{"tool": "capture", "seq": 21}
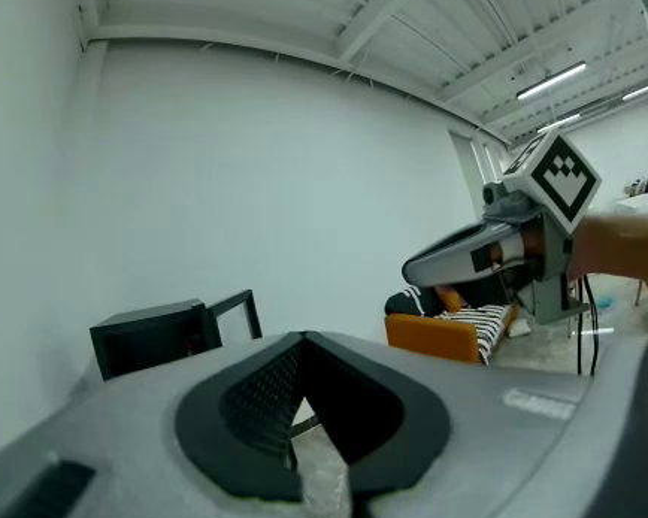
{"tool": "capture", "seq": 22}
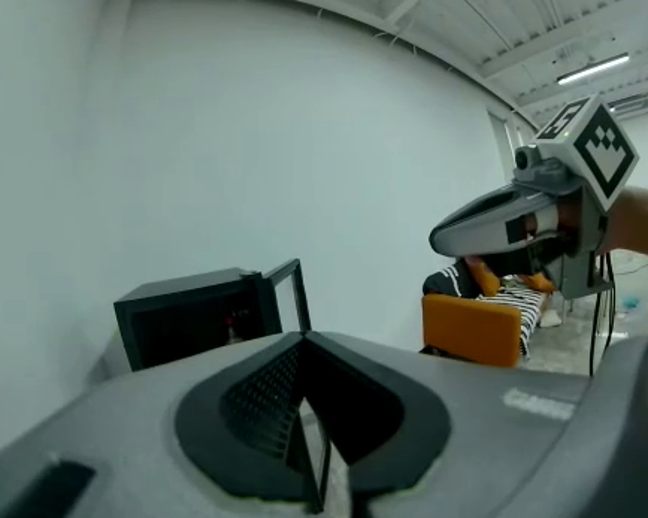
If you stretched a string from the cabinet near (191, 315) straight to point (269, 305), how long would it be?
~42 cm
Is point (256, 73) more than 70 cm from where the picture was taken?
yes
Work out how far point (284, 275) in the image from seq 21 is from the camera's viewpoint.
Depth: 131 cm.
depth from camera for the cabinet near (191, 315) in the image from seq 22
The camera is 77 cm from the cabinet near (191, 315) in the image from seq 22.
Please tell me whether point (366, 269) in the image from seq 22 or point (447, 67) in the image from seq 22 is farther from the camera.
Point (447, 67) in the image from seq 22, it's more distant.
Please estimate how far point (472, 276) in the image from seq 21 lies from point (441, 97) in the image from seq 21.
It comes to 351 cm.
